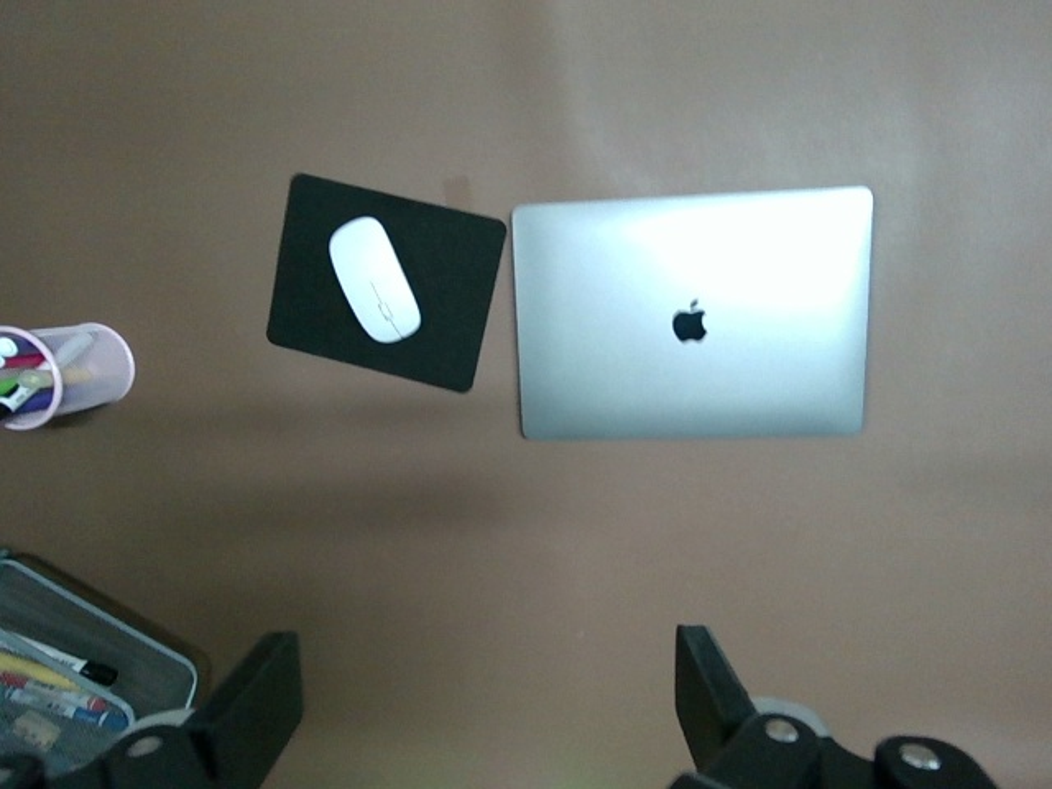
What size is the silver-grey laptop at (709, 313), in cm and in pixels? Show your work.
Real size: about 30.3 cm
Edges: (516, 318), (866, 310)
Size in pixels = sqrt((866 - 516)^2 + (318 - 310)^2) = 350 px
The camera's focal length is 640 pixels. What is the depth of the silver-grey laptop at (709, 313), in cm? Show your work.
Depth = focal length * real size / size in pixels = 640 * 30.3 / 350 = 55.4 cm
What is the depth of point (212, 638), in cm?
68.2
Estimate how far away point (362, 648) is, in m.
0.663
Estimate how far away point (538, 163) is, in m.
0.557
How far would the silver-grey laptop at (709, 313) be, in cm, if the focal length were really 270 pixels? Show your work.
Depth = focal length * real size / size in pixels = 270 * 30.3 / 350 = 23.4 cm
